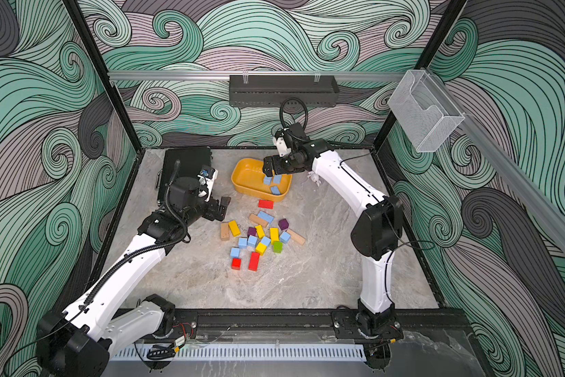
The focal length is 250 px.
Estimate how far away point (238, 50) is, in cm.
90.5
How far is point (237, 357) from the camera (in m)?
0.700
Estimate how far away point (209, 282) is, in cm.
83.3
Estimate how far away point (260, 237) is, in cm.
91.6
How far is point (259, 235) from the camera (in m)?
0.930
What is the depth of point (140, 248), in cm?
48.0
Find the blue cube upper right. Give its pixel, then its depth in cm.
(285, 237), 90.8 cm
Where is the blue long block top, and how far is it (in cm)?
(265, 216), 98.0 cm
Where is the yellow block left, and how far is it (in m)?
(233, 225), 0.959 m
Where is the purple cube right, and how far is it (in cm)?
(283, 224), 94.8 cm
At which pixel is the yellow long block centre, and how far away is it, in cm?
(274, 234), 93.3 cm
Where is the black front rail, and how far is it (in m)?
(203, 325), 0.760 m
